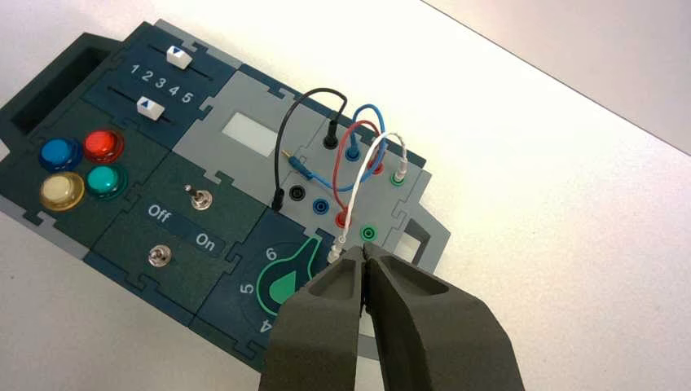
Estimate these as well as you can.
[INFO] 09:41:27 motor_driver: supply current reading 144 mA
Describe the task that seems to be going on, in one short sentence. The gripper seems to be handling a white cable's plug on a board of sockets and switches.
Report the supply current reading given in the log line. The supply current reading is 144 mA.
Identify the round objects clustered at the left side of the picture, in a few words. Colored push buttons
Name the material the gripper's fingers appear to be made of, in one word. Plastic
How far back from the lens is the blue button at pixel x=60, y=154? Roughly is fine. 28 centimetres
